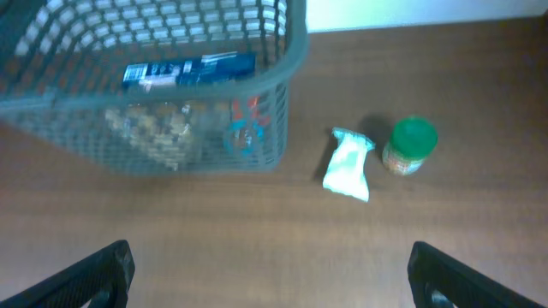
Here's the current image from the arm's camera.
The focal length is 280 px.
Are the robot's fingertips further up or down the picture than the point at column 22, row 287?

up

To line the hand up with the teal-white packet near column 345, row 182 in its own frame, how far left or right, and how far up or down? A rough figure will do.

5in to the right, 6in down

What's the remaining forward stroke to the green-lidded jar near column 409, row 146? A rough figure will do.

12in

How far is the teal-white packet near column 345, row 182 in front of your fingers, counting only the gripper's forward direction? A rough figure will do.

13in

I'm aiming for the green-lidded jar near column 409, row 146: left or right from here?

right

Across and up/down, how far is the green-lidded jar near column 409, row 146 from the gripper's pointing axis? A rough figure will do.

8in to the right, 4in down

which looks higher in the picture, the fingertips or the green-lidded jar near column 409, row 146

the green-lidded jar near column 409, row 146

